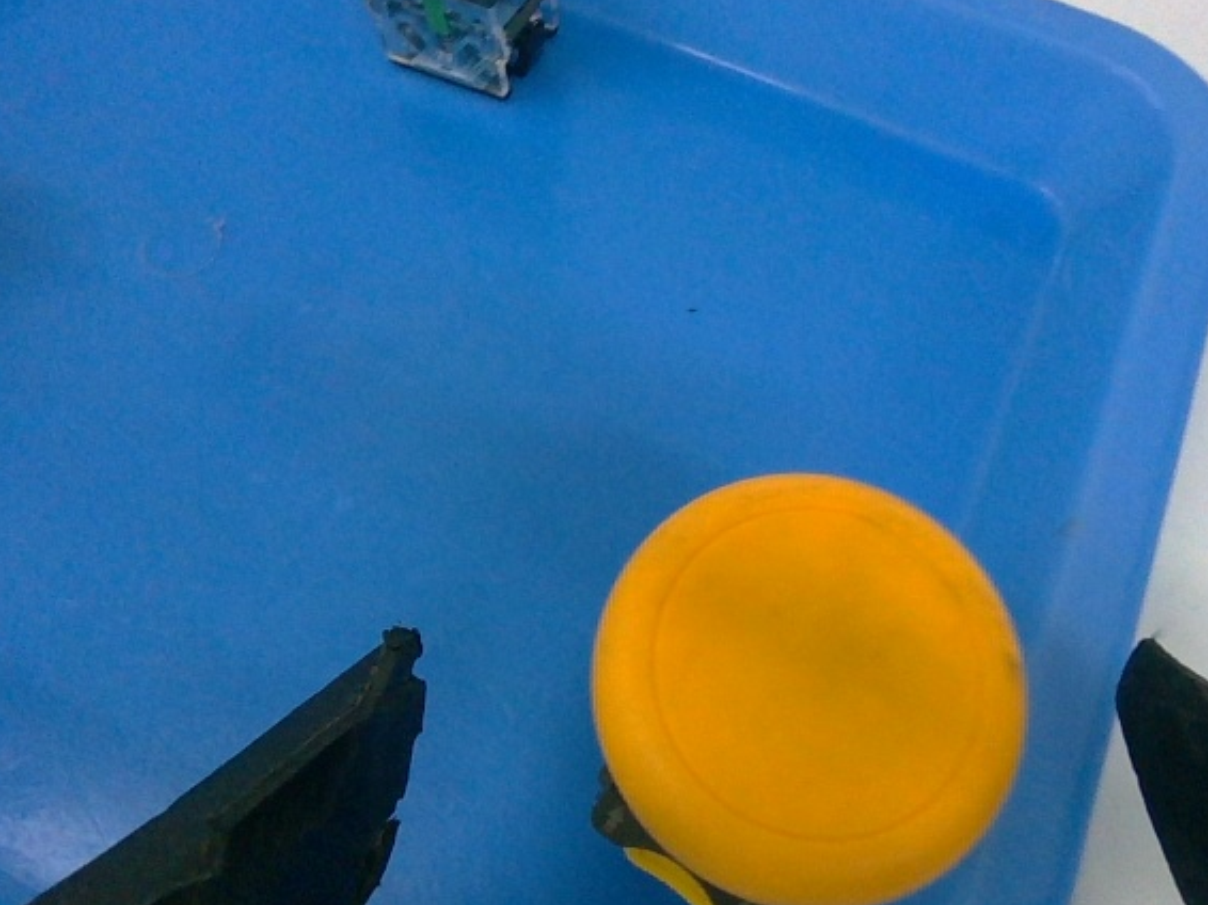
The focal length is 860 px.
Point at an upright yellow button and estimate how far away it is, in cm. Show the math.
Pixel: (809, 688)
Edge pixels: (592, 693), (1025, 693)
Apparent span = 1025 - 592 = 433 px
True span ≈ 3.8 cm
Depth = focal length · true span / apparent span = 860 · 3.8 / 433 = 7.5 cm
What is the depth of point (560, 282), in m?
0.181
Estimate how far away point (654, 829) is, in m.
0.072
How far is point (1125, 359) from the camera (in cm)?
14.8
